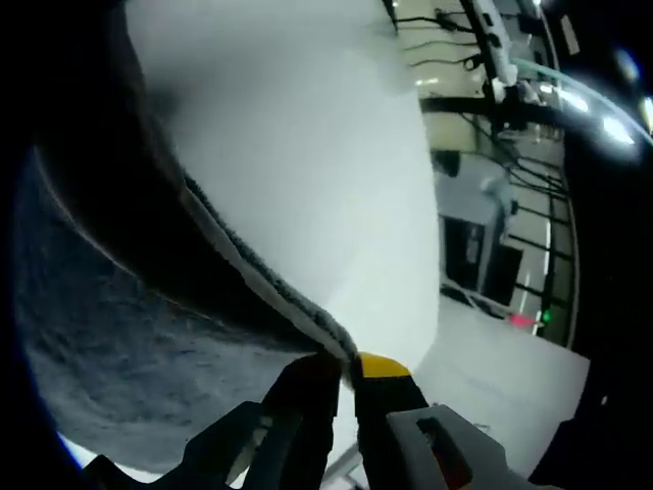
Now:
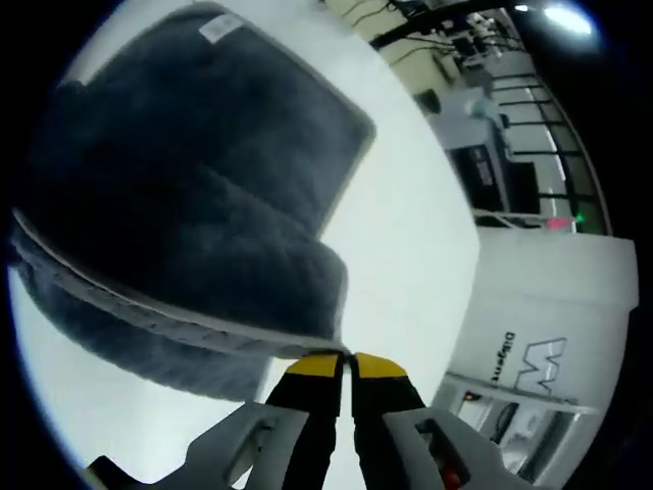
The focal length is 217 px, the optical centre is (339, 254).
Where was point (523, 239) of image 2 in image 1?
[484, 325]
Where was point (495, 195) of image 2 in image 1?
[473, 273]
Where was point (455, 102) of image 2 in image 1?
[474, 173]
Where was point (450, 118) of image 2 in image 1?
[461, 186]
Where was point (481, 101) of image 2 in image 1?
[499, 181]
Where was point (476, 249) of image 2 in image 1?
[428, 347]
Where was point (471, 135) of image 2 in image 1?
[475, 211]
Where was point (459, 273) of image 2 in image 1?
hidden
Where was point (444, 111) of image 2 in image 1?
[459, 178]
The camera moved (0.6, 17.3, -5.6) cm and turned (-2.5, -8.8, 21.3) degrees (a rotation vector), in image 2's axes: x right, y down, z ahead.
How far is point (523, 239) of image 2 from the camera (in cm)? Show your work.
Match in image 1: (484, 325)
Lens distortion: too large to triangulate
Depth ≈ 168.9 cm
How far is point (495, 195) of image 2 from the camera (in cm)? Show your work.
Match in image 1: (473, 273)
Lens distortion: too large to triangulate
Depth ≈ 176.7 cm
